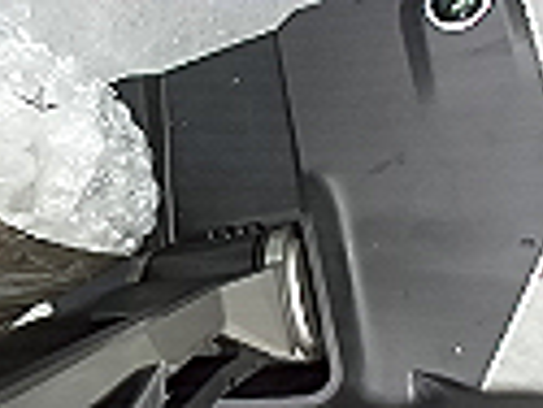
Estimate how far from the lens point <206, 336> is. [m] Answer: ~0.250 m.
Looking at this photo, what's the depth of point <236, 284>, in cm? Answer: ~29.9 cm.
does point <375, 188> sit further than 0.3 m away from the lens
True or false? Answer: True.
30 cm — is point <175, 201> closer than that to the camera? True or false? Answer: False.
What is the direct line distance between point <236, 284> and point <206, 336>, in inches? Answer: ~2.2 in.
